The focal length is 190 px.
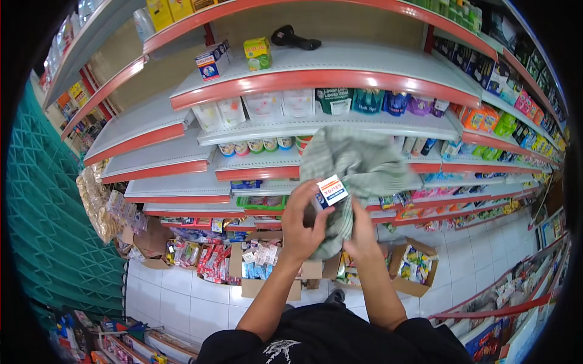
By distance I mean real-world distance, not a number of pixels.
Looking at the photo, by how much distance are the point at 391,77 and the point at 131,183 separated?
4.975 feet

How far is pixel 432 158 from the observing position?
1.882ft

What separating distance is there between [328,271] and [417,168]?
2.913 feet

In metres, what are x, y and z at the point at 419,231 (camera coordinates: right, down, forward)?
(1.062, 0.357, 1.279)

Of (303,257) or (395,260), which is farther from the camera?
(395,260)

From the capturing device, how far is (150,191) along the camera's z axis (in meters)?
0.868

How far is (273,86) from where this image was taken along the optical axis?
42.8cm

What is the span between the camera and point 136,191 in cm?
89.6

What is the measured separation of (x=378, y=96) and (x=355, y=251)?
420 millimetres

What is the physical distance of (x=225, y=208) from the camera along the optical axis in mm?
884

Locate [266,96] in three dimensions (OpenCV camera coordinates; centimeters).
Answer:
(-6.9, -24.4, 44.7)

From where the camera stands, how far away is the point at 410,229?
1.291 meters

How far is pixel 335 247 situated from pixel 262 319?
206 millimetres

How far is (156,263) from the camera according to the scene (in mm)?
1364

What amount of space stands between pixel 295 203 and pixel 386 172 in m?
0.182

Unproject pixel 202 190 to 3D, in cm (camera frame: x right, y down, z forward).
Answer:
(-42.6, 1.0, 81.5)

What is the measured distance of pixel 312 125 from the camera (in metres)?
0.482

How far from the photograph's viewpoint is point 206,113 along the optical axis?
479 mm

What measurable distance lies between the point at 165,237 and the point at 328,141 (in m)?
1.662
